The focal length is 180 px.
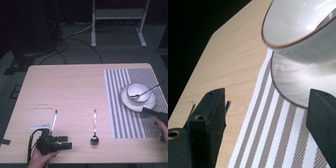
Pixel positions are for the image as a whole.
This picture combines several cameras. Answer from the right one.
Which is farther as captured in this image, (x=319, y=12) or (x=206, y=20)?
(x=206, y=20)

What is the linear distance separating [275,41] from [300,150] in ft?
0.342

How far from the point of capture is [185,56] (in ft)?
4.308

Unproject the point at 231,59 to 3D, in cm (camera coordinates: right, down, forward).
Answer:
(-4.9, -6.0, 44.0)

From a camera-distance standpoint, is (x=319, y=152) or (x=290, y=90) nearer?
(x=319, y=152)

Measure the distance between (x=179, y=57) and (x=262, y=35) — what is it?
123.4 cm

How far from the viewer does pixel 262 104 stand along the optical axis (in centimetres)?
24.9

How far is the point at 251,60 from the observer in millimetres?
350

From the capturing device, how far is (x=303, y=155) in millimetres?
162

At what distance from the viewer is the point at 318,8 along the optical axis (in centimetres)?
18.8

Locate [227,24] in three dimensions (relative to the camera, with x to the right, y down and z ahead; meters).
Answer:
(-0.092, -0.217, 0.667)

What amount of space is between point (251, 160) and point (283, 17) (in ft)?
0.542

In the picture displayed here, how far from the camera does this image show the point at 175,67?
1263 millimetres

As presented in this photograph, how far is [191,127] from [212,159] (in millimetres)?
17

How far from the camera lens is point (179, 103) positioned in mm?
650

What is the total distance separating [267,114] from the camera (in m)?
0.230

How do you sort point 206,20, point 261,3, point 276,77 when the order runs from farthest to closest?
point 206,20 → point 261,3 → point 276,77
